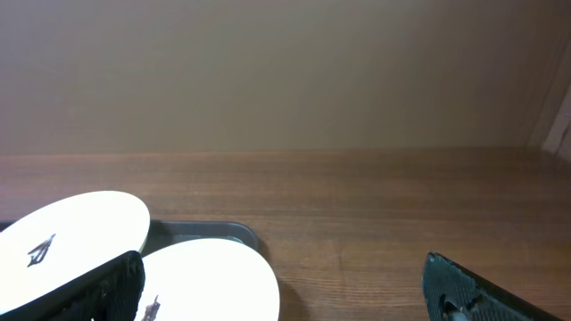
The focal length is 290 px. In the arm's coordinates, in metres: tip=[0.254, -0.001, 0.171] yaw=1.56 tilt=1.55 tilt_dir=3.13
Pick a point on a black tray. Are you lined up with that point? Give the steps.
Black tray: pixel (169, 232)
Spot straight below the gripper: below the image
Offset right in the image ≈ -0.157 m
Offset up in the image ≈ 0.233 m
Image right, in the arm's axes = (cos(yaw), sin(yaw)) = (cos(1.56), sin(1.56)) = (0.011, 1.000)
Image up, in the arm's axes = (-sin(yaw), cos(yaw)) = (-1.000, 0.011)
Move = offset right × image right + offset up × image up = -0.157 × (0.011, 1.000) + 0.233 × (-1.000, 0.011) = (-0.235, -0.154) m
Target = tip + move = (0.254, -0.001) + (-0.235, -0.154) = (0.019, -0.155) m
Distance to move = √((-0.235)² + (-0.154)²) = 0.281 m
Lined up (within 0.02 m)? 0.281 ≥ 0.02, so no
